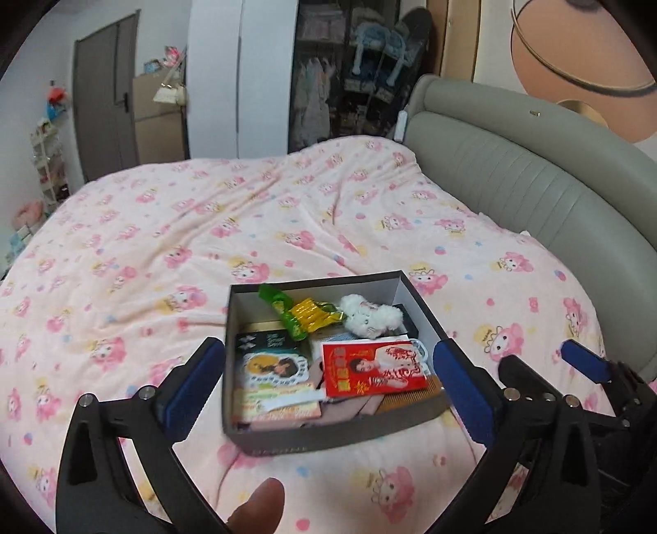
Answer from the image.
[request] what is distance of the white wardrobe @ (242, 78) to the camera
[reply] 133.9 cm
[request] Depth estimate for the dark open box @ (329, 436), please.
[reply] 25.6 cm
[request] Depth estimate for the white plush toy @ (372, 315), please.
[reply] 39.1 cm
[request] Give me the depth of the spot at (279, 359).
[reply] 35.8 cm
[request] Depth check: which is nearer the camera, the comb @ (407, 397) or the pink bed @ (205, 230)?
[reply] The comb
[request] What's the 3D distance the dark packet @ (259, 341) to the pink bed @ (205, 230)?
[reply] 43.0 cm
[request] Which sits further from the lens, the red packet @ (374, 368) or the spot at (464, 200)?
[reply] The spot at (464, 200)
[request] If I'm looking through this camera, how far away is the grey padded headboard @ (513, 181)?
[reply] 62.2 cm
